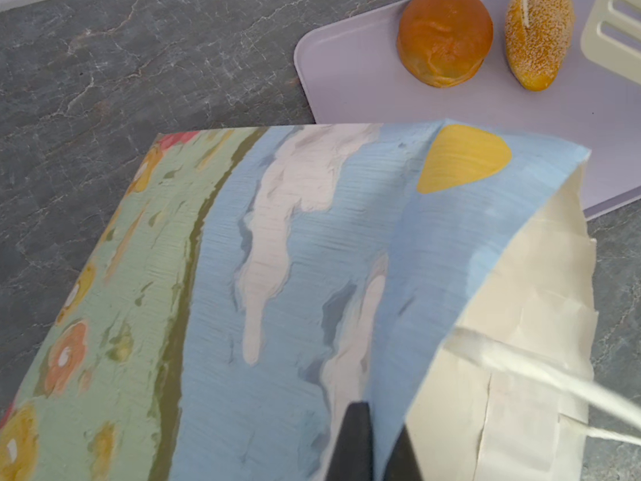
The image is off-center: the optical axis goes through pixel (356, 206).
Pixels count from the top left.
- What are the components, in centimetres, of the vector that starts at the fingertips and ends at the seeded roll? Use camera axes x right, y down, z forward.
= (16.1, -19.7, 26.4)
- What are the camera-frame x, y, z coordinates of the round bun, in centimetres? The axes are x right, y down, z forward.
= (7.2, -14.6, 35.8)
